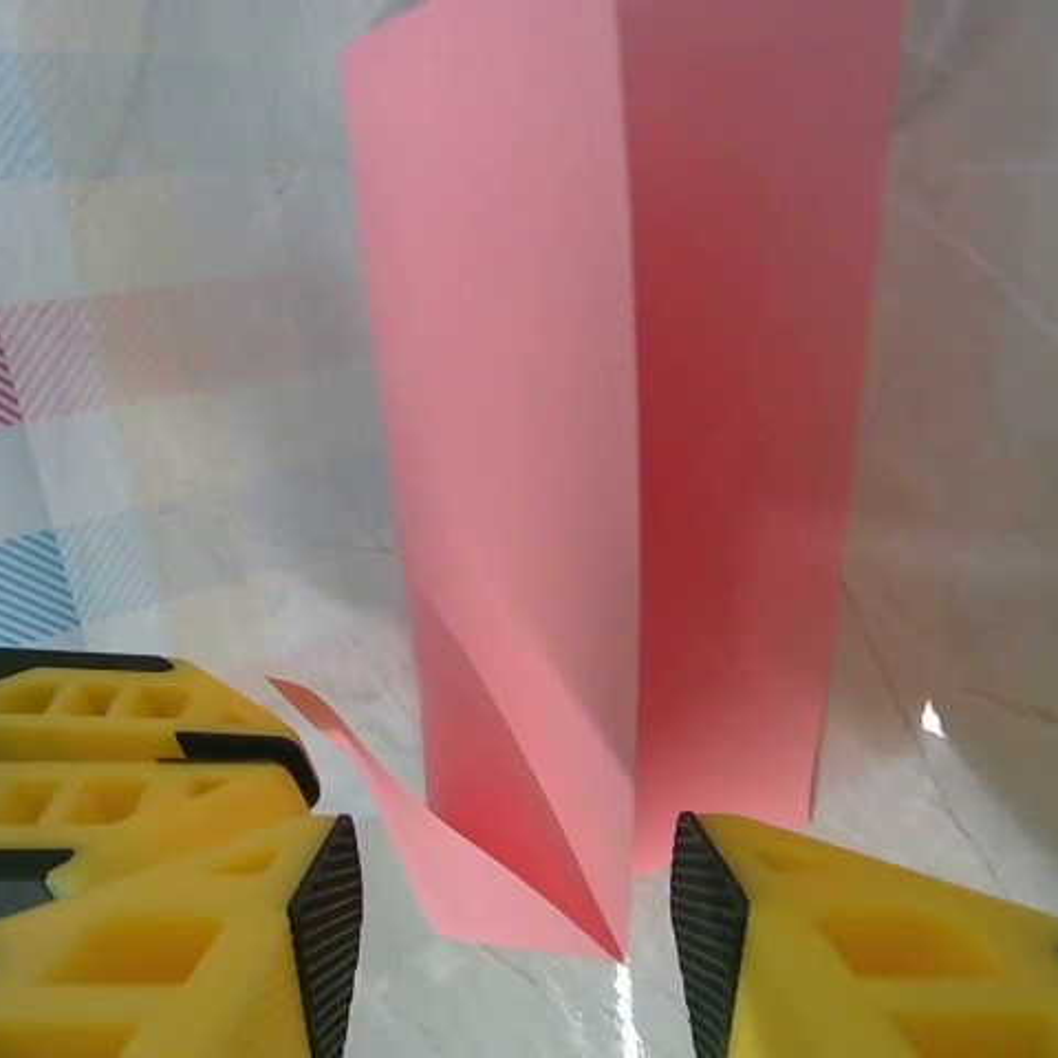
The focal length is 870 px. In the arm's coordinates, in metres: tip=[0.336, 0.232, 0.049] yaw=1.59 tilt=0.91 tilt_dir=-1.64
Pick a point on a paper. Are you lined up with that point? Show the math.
Paper: at (616, 199)
Going straight down, the gripper lands at: (745, 724)
Error right in the image ≈ -0.025 m
Error up in the image ≈ 0.065 m
Image right, in the arm's axes = (cos(yaw), sin(yaw)) = (cos(1.59), sin(1.59)) = (-0.019, 1.000)
Image up, in the arm's axes = (-sin(yaw), cos(yaw)) = (-1.000, -0.019)
Move = error right × image right + error up × image up = -0.025 × (-0.019, 1.000) + 0.065 × (-1.000, -0.019) = (-0.065, -0.026) m
New position = tip + move = (0.336, 0.232) + (-0.065, -0.026) = (0.271, 0.206) m
Distance to move = √((-0.065)² + (-0.026)²) = 0.070 m
Lined up (within 0.02 m)? 0.070 ≥ 0.02, so no
